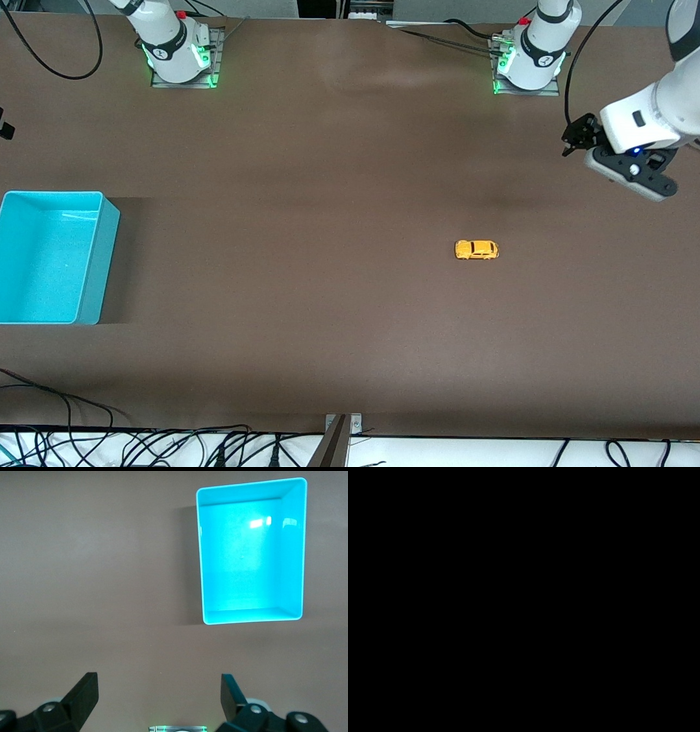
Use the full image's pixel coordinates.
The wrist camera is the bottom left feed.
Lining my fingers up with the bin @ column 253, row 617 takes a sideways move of 21.1 centimetres to the right.
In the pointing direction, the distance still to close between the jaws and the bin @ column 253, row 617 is 36.5 centimetres.
